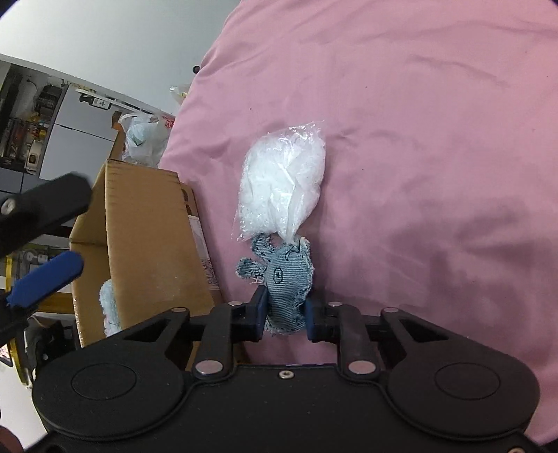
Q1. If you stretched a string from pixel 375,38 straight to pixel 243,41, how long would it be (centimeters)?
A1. Approx. 15.4 cm.

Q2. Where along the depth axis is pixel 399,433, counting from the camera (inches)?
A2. Approx. 1.4 in.

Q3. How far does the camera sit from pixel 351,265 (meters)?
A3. Approx. 0.137 m.

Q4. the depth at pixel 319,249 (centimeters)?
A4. Approx. 15.0 cm.

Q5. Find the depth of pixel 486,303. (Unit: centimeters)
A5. Approx. 8.8 cm.

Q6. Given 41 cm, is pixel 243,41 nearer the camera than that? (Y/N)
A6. Y.

